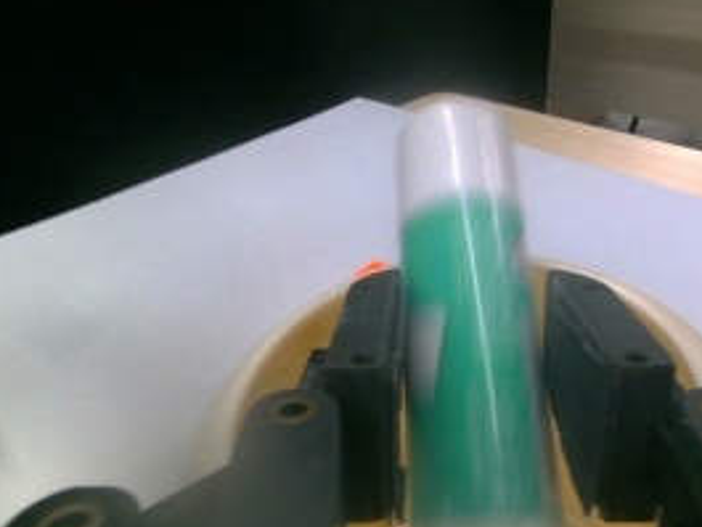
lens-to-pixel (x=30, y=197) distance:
66 centimeters.
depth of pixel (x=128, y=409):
26 centimeters.
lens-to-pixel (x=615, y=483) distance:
7 centimeters.
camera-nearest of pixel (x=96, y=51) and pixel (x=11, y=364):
Pixel (x=11, y=364).
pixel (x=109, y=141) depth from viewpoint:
69 centimeters.
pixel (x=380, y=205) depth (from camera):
37 centimeters.
